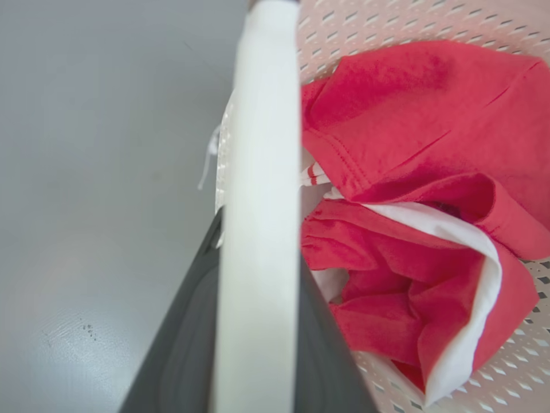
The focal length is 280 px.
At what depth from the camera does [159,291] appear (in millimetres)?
244

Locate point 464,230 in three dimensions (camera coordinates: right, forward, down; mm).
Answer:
(85, 136, 11)

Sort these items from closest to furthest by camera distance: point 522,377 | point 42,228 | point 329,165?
1. point 329,165
2. point 522,377
3. point 42,228

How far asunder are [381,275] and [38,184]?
29.0 centimetres

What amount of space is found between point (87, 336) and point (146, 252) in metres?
0.10

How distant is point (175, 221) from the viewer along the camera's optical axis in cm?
22.7

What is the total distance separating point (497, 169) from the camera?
154 millimetres

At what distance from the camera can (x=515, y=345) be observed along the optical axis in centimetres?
19.5

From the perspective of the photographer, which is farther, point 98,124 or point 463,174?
point 98,124

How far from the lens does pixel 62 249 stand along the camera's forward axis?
236 mm

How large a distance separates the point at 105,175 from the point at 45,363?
0.18 metres

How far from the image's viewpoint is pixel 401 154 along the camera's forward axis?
0.14m

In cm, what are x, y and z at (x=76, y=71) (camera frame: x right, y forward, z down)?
(-18.6, 23.4, -12.8)

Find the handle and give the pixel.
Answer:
(260, 144)

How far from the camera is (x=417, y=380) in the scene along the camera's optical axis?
6.63 inches

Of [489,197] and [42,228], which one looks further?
[42,228]

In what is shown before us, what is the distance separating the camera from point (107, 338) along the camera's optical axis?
249 millimetres

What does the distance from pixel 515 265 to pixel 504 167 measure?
0.05 meters
